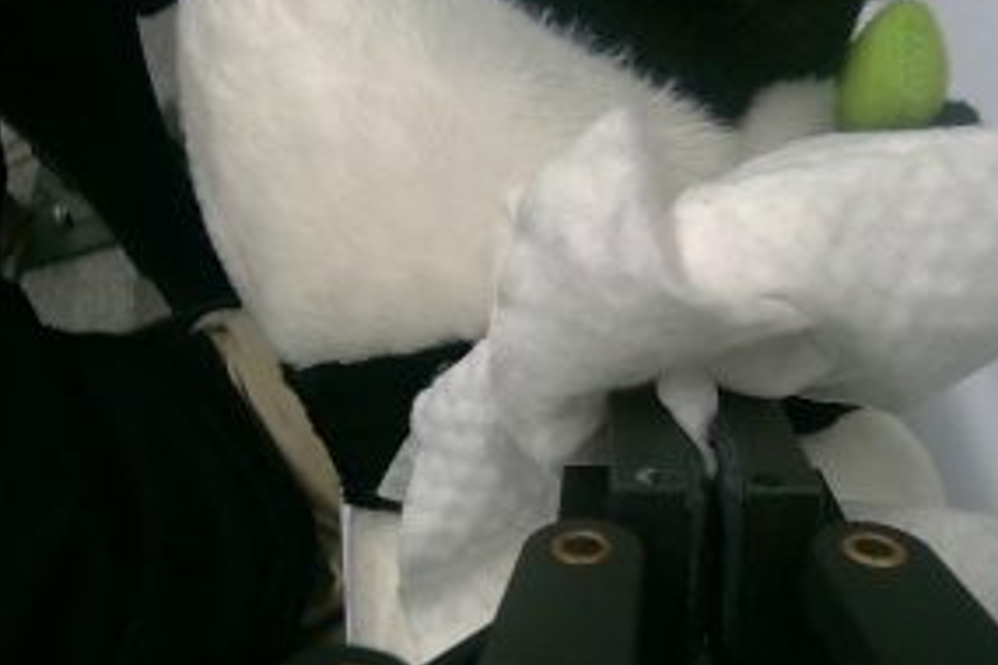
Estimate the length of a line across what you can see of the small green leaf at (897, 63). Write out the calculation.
Physical size ≈ 1.2 cm
Edge pixels: (845, 63), (947, 63)
Size in pixels = 947 − 845 = 102 px
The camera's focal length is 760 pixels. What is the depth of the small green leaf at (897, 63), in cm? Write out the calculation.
Distance = focal length × physical size / size in pixels = 760 × 1.2 / 102 = 8.9 cm
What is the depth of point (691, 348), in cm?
9.1
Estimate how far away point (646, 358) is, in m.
0.093
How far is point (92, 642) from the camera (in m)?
0.298
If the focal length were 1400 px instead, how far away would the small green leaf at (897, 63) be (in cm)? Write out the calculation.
Distance = focal length × physical size / size in pixels = 1400 × 1.2 / 102 = 16.5 cm
